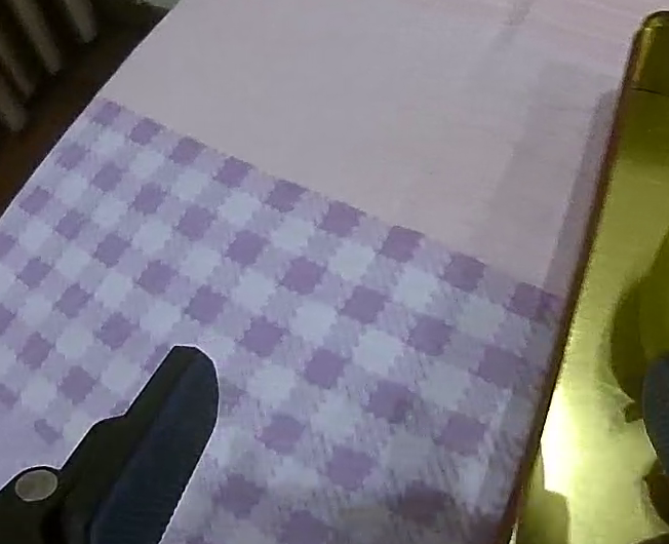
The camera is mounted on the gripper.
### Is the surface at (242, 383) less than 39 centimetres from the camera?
Yes.

